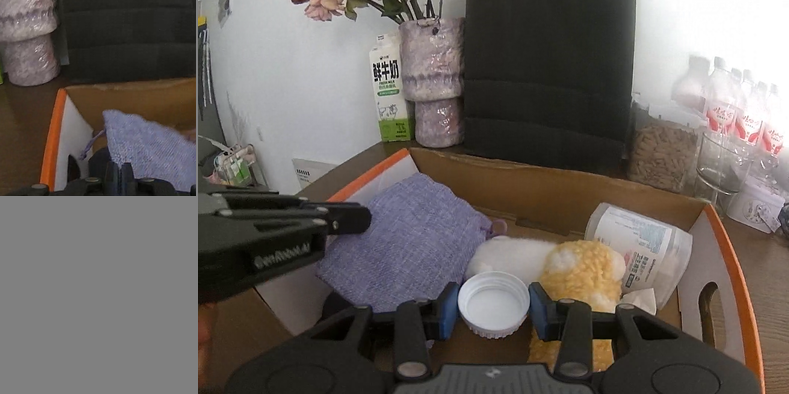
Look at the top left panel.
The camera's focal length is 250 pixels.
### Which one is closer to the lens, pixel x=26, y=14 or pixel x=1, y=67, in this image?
Pixel x=26, y=14.

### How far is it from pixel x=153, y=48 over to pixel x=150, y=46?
Around 0.7 cm.

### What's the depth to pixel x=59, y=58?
Around 47.8 cm.

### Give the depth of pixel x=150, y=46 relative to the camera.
Around 41.3 cm.

